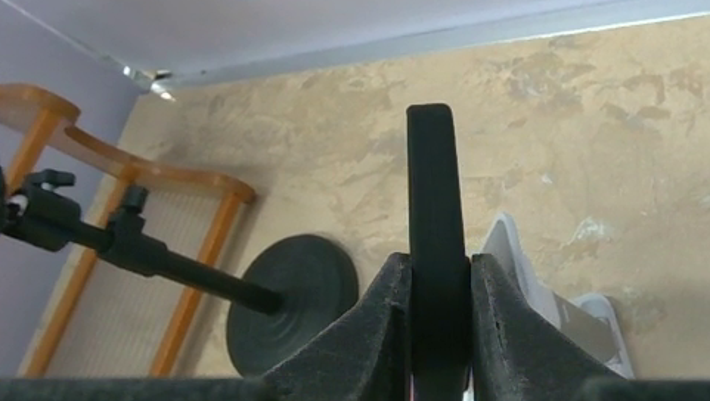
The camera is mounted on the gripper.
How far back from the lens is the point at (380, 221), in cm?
Approximately 45.2 centimetres.
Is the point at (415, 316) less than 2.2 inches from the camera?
no
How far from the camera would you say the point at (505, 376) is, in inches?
I'd estimate 3.0 inches.
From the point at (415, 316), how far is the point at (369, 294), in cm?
1.1 centimetres or so.
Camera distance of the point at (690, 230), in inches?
Estimated at 12.3 inches.
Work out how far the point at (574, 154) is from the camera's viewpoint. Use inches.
It's roughly 14.8 inches from the lens.
